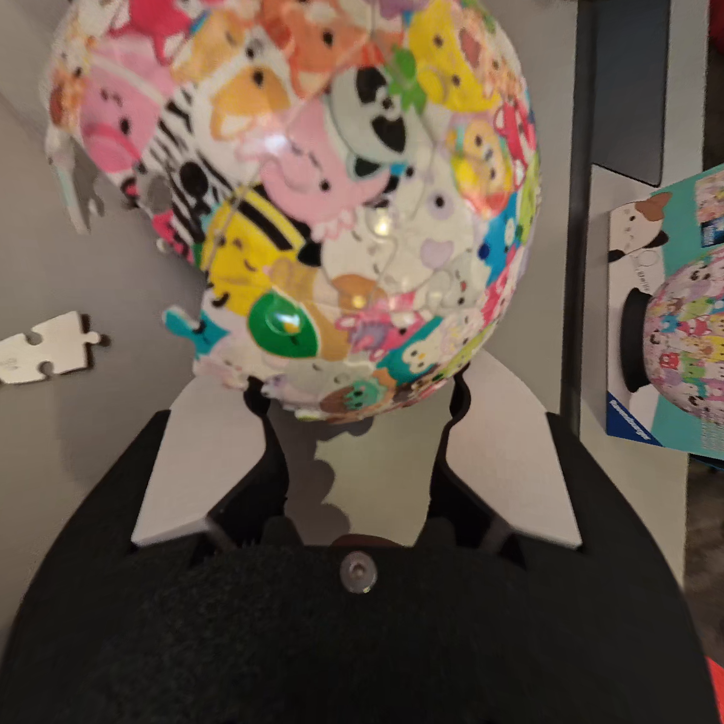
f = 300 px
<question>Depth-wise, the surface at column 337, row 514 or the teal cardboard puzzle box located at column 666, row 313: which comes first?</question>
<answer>The surface at column 337, row 514.</answer>
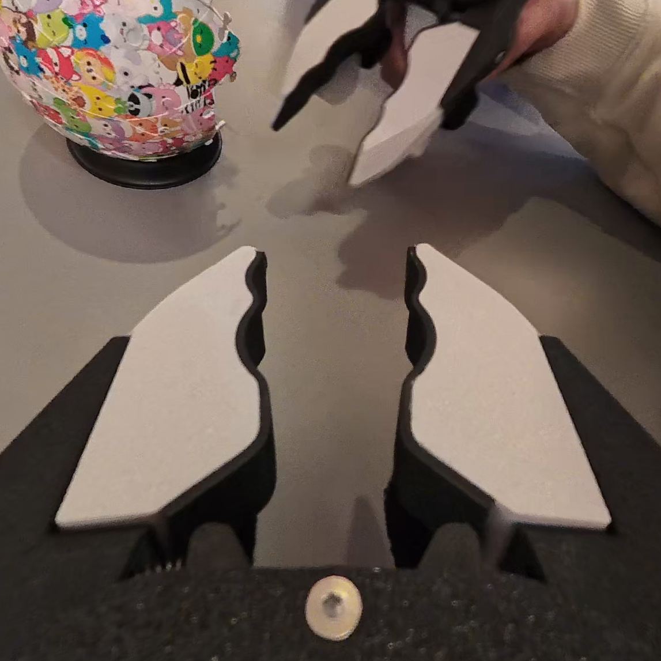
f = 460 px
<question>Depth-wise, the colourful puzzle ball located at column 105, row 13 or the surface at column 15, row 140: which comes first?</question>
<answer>The colourful puzzle ball located at column 105, row 13.</answer>
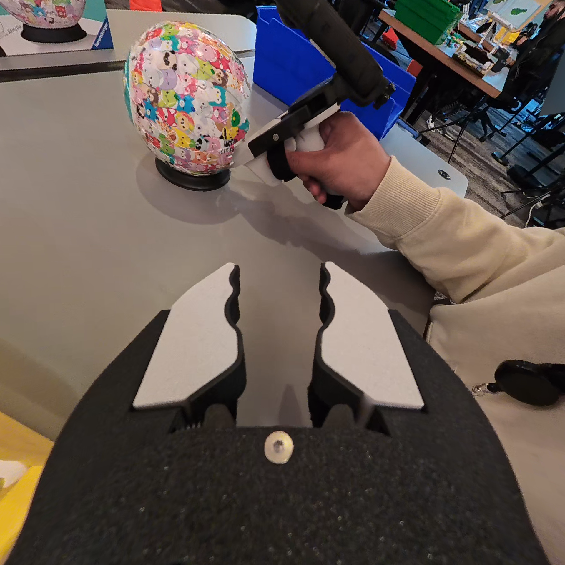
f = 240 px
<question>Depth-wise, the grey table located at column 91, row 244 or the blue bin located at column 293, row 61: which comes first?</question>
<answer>The grey table.</answer>
